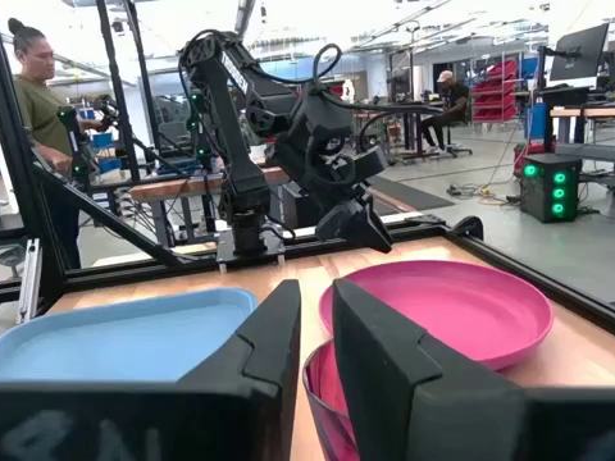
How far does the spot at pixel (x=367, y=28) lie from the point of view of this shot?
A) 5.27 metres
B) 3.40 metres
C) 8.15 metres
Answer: A)
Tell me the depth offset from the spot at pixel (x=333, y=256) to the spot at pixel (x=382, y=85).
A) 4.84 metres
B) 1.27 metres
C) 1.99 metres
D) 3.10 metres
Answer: A)
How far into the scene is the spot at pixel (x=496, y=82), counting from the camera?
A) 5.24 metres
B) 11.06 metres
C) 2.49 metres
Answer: A)
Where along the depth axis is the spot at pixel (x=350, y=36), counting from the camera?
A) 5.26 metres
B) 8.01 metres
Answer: A)
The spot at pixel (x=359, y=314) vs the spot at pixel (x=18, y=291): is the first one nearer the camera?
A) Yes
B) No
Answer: A)
